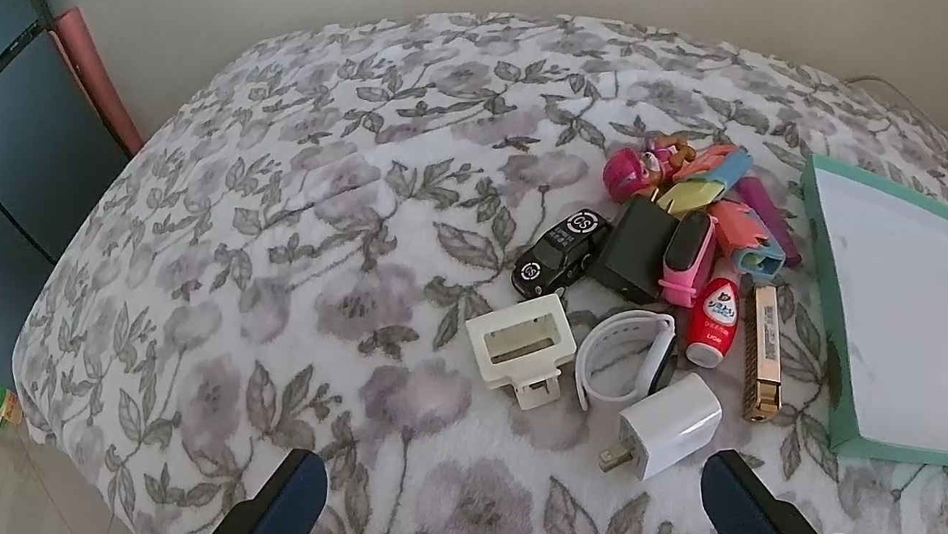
If someone pokes the right side of the black toy car from the camera's perspective, does it slide closer or farther with respect to the red bottle at (x=713, y=322)? Format: JSON
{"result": "farther"}
Taking image rows numbered from the bottom, is the row of the black toy car minus the row of the gold harmonica positive or negative? Format: JSON
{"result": "positive"}
Numbering the items starting from the image's right edge, which gets number 1, the white charger or the cream clip? Format: JSON
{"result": "the white charger"}
If this photo were turned upside down, would the gold harmonica show up to the left or right of the black toy car? Format: JSON
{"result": "left"}
Taking image rows numbered from the top, is the row of the white charger minus the row of the red bottle at (x=713, y=322) negative or positive? Format: JSON
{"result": "positive"}
After swapping the red bottle at (x=713, y=322) with the cream clip, is the red bottle at (x=713, y=322) on the right or left side of the cream clip, as seen by the camera? Format: JSON
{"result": "left"}
